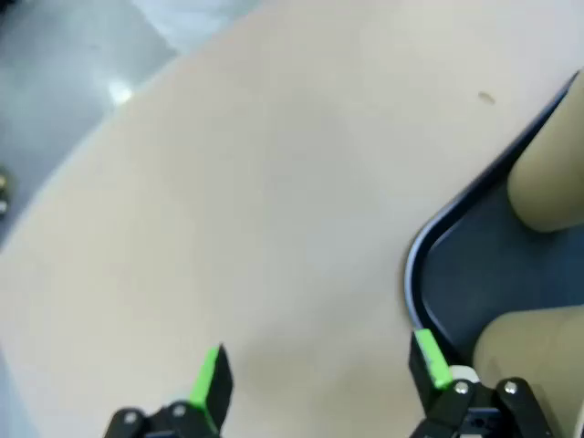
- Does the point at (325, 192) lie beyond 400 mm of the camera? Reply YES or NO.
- NO
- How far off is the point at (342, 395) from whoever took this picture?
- 221 mm
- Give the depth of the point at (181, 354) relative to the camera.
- 249 mm
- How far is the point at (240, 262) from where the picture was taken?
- 253 mm
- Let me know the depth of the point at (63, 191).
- 305 mm
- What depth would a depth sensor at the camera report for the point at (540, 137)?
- 165 mm
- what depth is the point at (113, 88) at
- 1452 mm
